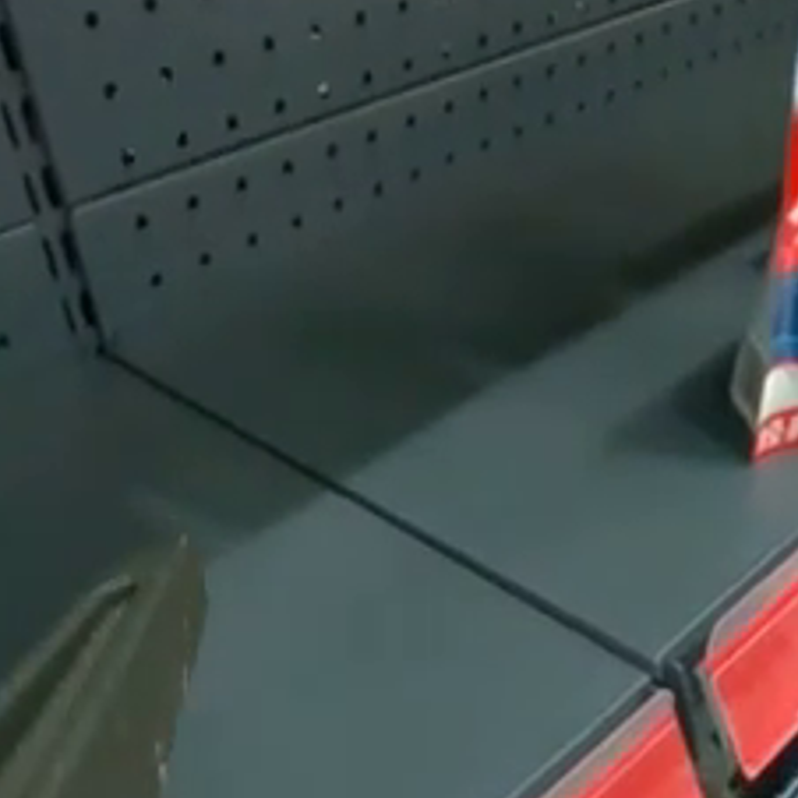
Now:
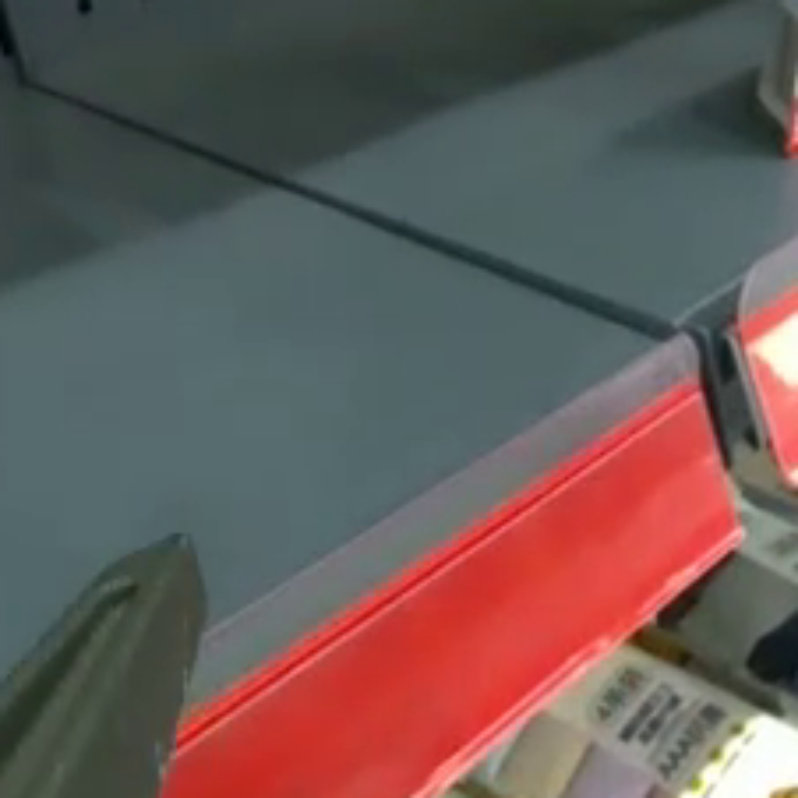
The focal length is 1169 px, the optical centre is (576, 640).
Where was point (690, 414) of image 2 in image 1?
[667, 740]
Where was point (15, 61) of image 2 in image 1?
[98, 332]
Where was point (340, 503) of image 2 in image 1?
out of view
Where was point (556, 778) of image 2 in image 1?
out of view
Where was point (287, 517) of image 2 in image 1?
out of view
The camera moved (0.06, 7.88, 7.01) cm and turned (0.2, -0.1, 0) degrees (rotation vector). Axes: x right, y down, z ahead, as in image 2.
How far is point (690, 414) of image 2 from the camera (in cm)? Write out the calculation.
In image 1: (667, 740)
Lens distortion: small
Without the rotation = (667, 740) rotated by (-0.2, 0.1, 0) degrees = (669, 744)
Shift in y = 744 - 414 = 330 px
Pixels from centre = 744 - 640 = 104 px
Depth = (focal length × move down - pixels from centre × move ahead) / shift = (1169 × 7.88 - 104 × 7.01) / 330 = (9211.72 - 729.04) / 330 = 8482.68 / 330 = 25.7 cm
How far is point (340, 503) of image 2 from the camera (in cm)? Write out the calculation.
In image 1: out of view, so can't triangulate
Depth ≈ 21.6 cm
